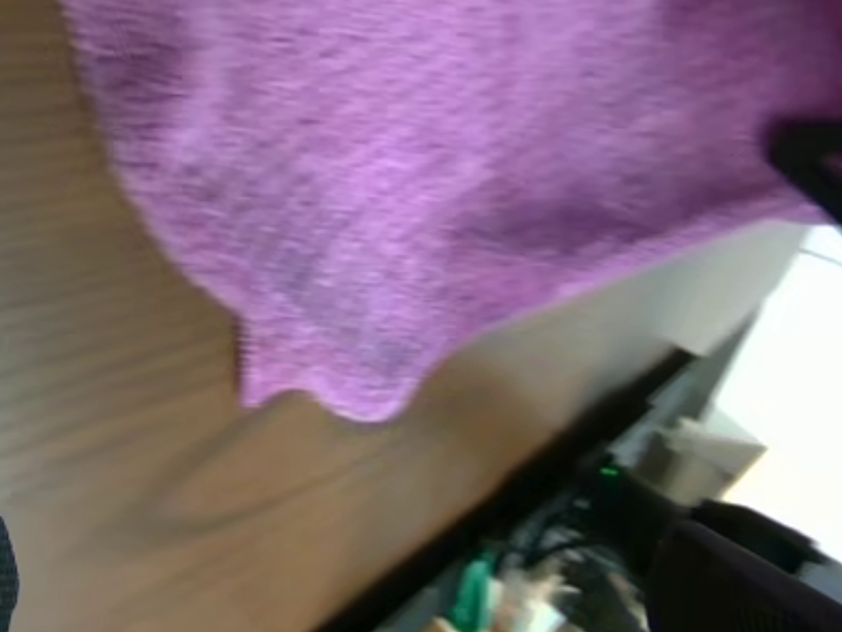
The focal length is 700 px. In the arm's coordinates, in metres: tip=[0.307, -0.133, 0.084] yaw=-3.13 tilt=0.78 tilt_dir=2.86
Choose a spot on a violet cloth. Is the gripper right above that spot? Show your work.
Violet cloth: at (440, 114)
Where the gripper would land: (12, 260)
Offset right in the image ≈ 0.130 m
Offset up in the image ≈ 0.001 m
Image right, in the arm's axes = (cos(yaw), sin(yaw)) = (cos(-3.13), sin(-3.13)) = (-1.000, -0.012)
Image up, in the arm's axes = (-sin(yaw), cos(yaw)) = (0.012, -1.000)
Move = offset right × image right + offset up × image up = 0.130 × (-1.000, -0.012) + 0.001 × (0.012, -1.000) = (-0.130, -0.003) m
Target = tip + move = (0.307, -0.133) + (-0.130, -0.003) = (0.177, -0.136) m
Distance to move = √((-0.130)² + (-0.003)²) = 0.130 m
Lined up (within 0.02 m)? 0.130 ≥ 0.02, so no
